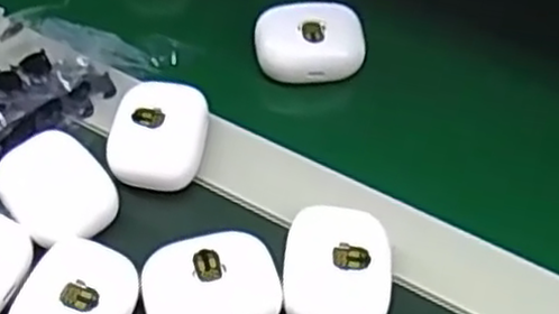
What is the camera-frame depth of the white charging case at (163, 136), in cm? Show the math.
Opposite edges: (157, 80), (157, 191)
Physical span across the view ≈ 5.6 cm
Span in the image = 191 − 80 = 111 px
Focal length ≈ 810 px
Distance from the camera = focal length × physical span ÷ span in the image = 810 × 5.6 ÷ 111 = 40.9 cm
